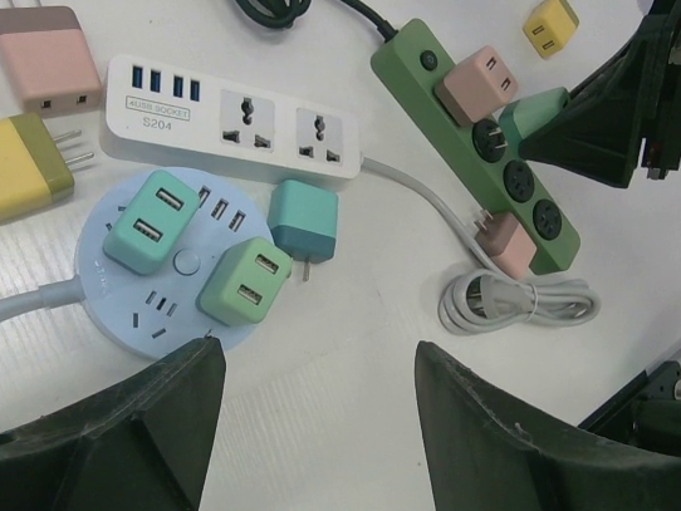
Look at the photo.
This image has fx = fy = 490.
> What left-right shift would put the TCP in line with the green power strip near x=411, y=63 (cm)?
From here, 6.0 cm right.
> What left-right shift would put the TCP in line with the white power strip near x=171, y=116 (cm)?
From here, 8.6 cm left.
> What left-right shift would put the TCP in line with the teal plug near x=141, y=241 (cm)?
From here, 8.0 cm left.
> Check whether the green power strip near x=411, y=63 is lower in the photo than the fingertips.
No.
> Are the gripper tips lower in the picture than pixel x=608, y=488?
No.
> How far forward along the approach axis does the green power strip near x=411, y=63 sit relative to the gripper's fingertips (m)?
0.283 m more.
